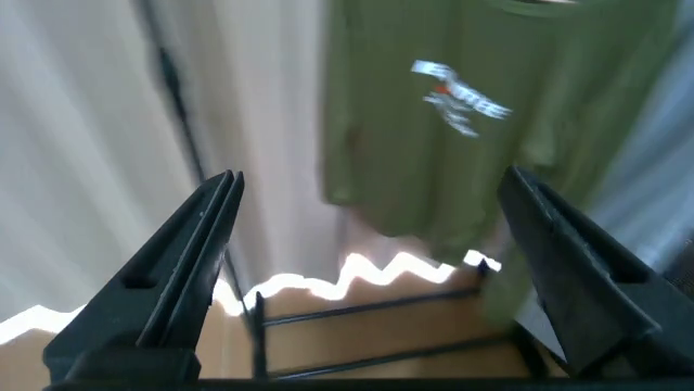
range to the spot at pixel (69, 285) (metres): 1.008
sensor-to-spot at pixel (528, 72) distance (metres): 0.442
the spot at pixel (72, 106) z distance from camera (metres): 0.596
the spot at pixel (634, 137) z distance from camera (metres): 0.457
